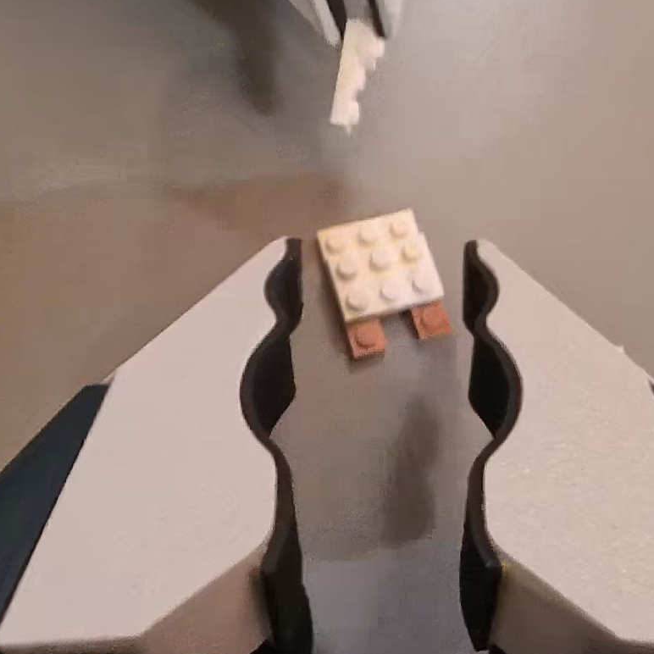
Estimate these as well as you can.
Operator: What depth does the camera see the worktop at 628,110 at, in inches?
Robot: 7.1
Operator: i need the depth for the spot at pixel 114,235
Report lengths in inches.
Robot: 6.5
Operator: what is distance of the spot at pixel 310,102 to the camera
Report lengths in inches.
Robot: 7.0
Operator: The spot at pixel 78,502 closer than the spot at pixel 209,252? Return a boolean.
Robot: True
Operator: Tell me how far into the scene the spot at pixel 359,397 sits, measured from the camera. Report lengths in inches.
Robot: 6.1
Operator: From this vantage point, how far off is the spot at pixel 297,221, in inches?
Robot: 6.6
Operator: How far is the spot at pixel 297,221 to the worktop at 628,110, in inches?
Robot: 3.9
